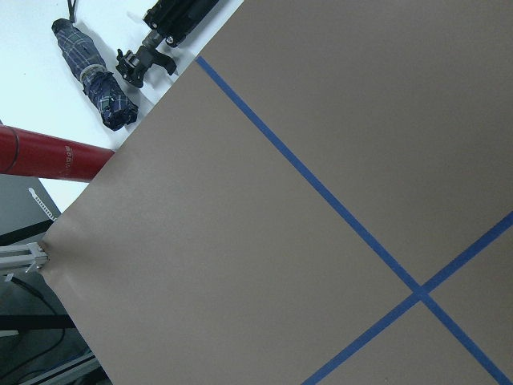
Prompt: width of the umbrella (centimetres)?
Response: 5.1

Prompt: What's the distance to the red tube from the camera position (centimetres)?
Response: 49.0

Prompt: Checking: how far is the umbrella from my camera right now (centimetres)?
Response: 60.4

